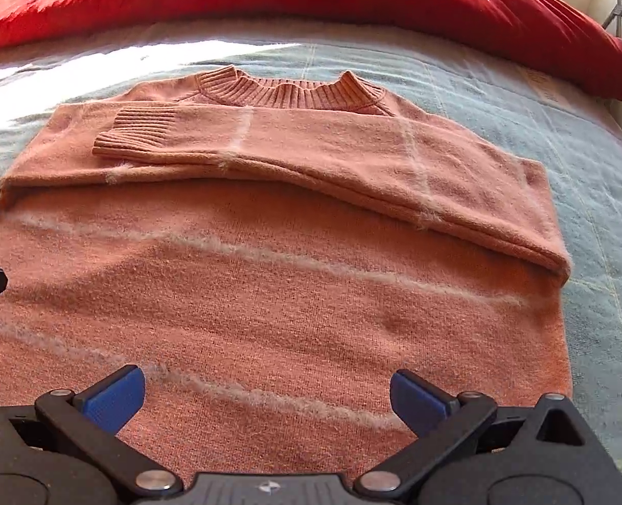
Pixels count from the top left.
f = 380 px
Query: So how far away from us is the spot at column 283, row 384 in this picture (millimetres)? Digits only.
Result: 186
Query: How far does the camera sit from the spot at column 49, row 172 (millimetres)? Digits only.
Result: 255
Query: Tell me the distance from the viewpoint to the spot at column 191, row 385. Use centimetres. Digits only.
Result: 18.3
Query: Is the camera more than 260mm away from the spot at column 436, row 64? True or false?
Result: true
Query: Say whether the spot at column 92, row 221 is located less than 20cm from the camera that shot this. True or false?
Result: false
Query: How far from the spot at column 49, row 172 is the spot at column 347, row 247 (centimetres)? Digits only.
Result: 24.5
